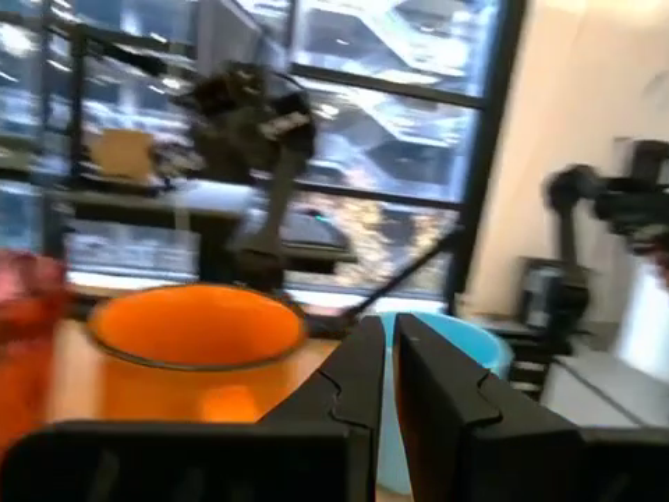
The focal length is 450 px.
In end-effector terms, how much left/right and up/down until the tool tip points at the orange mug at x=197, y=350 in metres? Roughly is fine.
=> 0.10 m left, 0.09 m down
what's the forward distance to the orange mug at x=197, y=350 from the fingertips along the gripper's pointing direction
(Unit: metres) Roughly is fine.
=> roughly 0.14 m
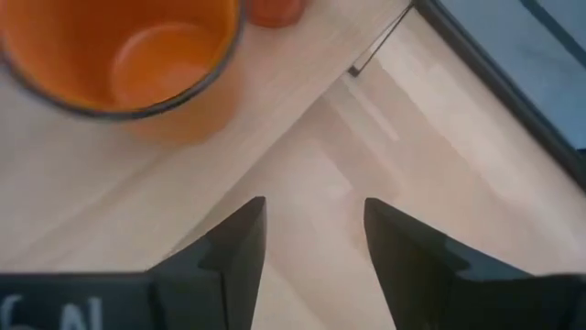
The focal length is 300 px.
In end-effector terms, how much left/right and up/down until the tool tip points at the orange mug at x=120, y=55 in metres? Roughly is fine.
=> 0.13 m left, 0.05 m up
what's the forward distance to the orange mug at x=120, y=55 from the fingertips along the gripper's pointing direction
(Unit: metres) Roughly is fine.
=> roughly 0.12 m
